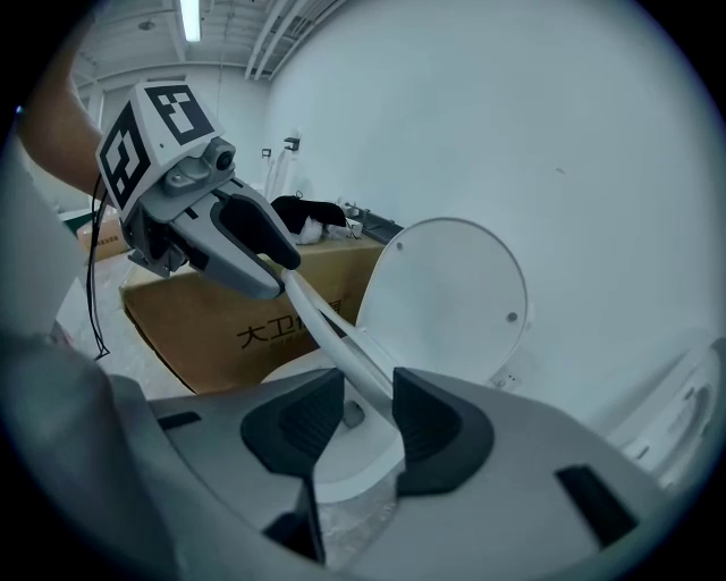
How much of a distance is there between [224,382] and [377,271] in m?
0.630

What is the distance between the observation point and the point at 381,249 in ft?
1.922

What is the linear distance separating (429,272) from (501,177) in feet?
1.224

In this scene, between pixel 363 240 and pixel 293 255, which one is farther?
pixel 363 240

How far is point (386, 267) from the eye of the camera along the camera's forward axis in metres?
0.434

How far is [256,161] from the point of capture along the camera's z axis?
7.192 feet

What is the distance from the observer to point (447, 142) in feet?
1.441

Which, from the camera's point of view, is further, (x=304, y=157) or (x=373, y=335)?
(x=304, y=157)

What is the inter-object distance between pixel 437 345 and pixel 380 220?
0.550 m

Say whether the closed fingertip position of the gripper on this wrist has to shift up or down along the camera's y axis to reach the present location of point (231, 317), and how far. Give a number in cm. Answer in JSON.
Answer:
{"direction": "down", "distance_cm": 2.7}

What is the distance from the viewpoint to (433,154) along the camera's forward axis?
0.488 m

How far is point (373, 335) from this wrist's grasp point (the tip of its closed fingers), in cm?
41.0

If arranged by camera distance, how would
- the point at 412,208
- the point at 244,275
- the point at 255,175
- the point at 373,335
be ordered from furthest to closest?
the point at 255,175, the point at 412,208, the point at 373,335, the point at 244,275

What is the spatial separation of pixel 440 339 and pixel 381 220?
1.775 feet

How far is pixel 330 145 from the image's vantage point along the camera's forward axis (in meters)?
0.900

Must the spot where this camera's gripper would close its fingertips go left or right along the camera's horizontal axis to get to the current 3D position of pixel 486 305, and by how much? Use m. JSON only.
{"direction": "right", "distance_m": 0.227}

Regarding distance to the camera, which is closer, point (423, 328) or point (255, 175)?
point (423, 328)

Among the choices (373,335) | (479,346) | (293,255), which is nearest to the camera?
(293,255)

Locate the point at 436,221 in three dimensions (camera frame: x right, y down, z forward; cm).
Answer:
(14.4, -13.2, 32.7)

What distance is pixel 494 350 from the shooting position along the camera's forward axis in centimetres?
26.9

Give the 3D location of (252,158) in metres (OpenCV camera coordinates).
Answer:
(-1.884, -2.103, 2.121)

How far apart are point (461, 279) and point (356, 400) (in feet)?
1.694

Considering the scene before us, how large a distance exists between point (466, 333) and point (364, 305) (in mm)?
290

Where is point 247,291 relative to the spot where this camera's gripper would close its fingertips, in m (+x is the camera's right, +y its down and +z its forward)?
(-0.087, -0.049, 0.013)

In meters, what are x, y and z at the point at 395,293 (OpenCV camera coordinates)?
(0.072, 0.020, 0.425)

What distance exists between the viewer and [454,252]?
0.309 metres

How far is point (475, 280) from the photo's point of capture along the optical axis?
0.286m
